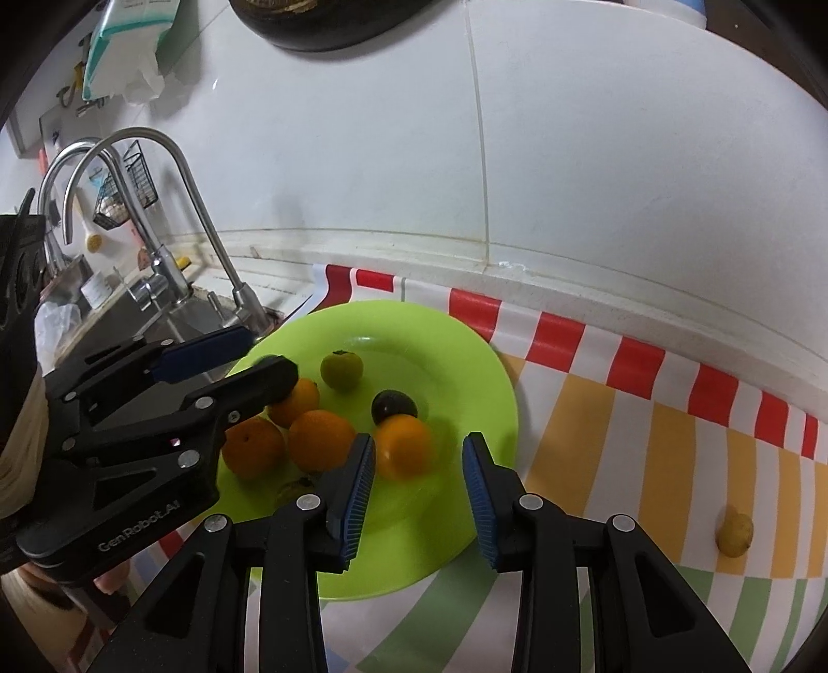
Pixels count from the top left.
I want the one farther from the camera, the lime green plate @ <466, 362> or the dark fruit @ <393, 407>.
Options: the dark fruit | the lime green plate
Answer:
the lime green plate
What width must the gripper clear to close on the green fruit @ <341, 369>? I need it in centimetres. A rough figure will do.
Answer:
3 cm
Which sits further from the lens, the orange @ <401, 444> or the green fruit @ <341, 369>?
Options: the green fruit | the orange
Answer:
the green fruit
